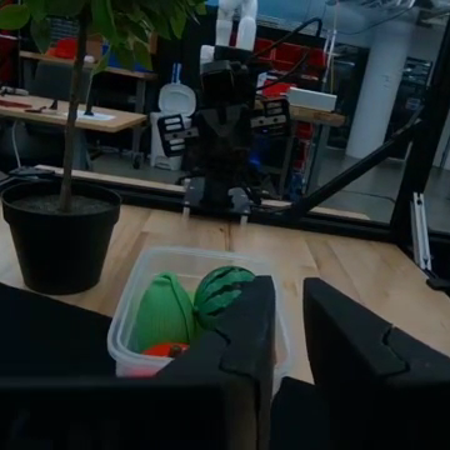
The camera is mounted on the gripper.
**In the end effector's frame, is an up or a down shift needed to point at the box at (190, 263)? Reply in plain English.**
In the tool frame, pointing straight at the box at (190, 263) requires the gripper to move down.

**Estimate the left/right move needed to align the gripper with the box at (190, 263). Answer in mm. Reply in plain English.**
Something like 74 millimetres to the left.

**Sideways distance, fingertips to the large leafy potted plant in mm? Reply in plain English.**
Roughly 214 millimetres to the left for the large leafy potted plant.

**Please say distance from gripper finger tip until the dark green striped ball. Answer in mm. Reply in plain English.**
Distance is 220 millimetres.

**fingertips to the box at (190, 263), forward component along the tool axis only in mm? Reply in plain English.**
About 278 millimetres along the axis.

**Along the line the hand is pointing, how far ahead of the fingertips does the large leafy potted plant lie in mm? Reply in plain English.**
282 millimetres forward.

